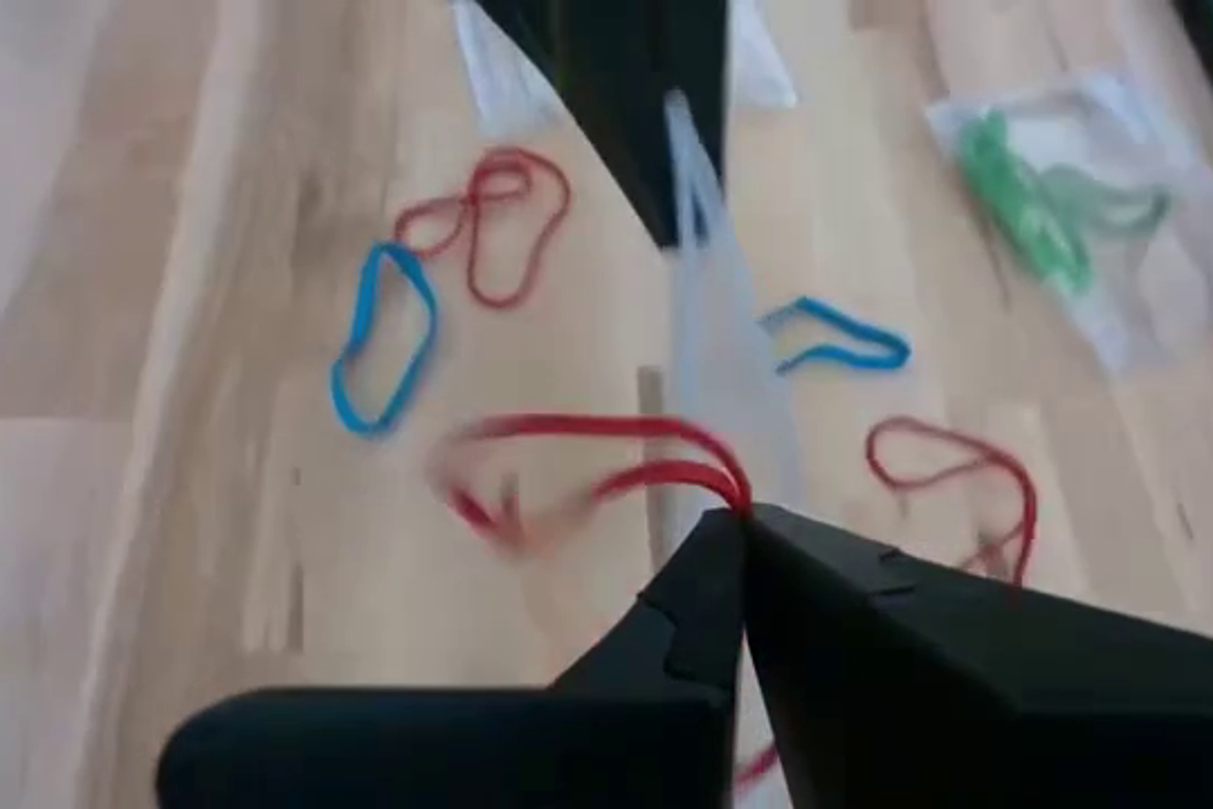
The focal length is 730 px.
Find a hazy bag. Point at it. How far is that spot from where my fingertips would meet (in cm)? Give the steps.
Where the fingertips would meet: at (734, 534), depth ≈ 10.9 cm
Hazy bag: at (1119, 216), depth ≈ 37.1 cm
Forward = object depth - fingertip depth = 37.1 - 10.9 = 26.2 cm
Right of the fingertips ≈ 22.4 cm
Down from the fingertips ≈ -11.8 cm
Straight-line distance = √(forward² + right² + down²) = √(26.2² + 22.4² + (-11.8)²) = 36.4 cm
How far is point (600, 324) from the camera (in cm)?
29.5
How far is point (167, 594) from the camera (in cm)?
23.1
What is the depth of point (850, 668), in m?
0.06
